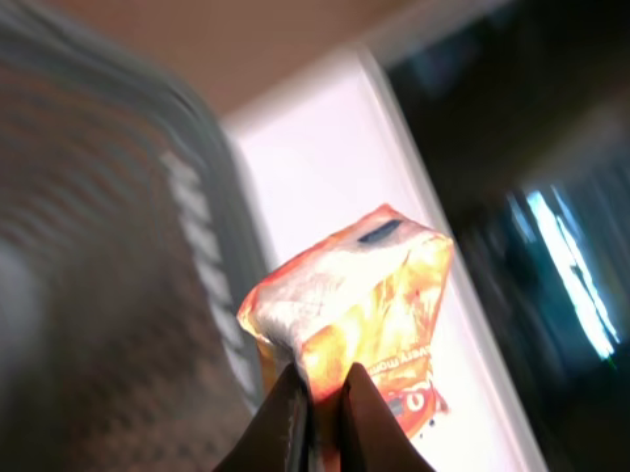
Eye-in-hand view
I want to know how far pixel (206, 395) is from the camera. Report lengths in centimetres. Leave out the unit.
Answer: 34.4
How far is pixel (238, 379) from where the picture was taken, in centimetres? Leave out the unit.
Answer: 33.3
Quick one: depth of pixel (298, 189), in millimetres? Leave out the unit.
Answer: 634
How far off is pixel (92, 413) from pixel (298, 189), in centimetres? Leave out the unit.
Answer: 38.3
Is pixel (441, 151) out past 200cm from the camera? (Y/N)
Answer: N
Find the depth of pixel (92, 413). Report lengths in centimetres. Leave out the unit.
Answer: 38.4
